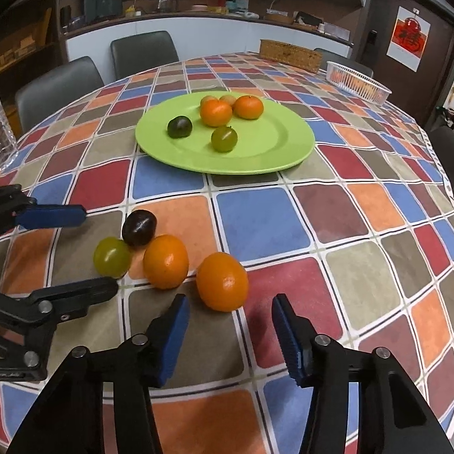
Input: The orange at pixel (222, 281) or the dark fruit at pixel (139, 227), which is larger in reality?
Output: the orange
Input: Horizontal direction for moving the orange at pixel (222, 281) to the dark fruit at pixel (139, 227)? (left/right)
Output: left
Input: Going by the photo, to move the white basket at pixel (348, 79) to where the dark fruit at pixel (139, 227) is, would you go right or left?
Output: left
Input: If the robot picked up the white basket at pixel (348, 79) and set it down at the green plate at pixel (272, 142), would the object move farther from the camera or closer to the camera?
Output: closer
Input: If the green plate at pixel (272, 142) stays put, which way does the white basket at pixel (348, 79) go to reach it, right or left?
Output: left
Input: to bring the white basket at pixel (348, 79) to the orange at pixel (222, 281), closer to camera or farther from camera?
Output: closer
